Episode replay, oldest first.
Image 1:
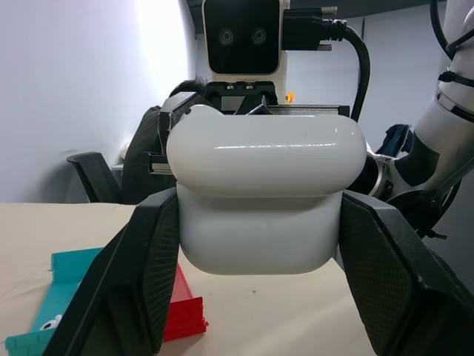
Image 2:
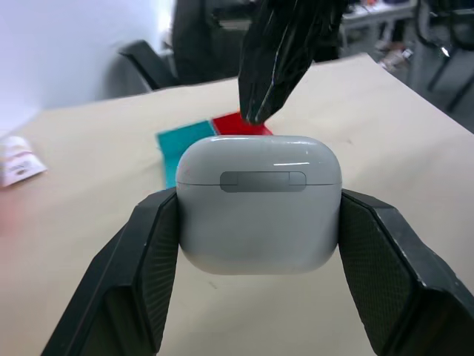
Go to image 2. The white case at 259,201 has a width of 5.0cm.
